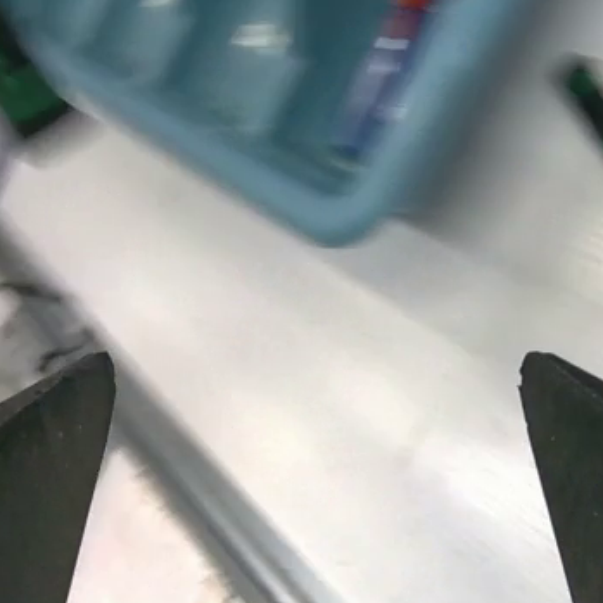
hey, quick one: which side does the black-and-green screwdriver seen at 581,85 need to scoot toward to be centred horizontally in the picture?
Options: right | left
left
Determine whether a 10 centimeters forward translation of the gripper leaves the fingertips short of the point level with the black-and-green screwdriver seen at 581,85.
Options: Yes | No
Yes
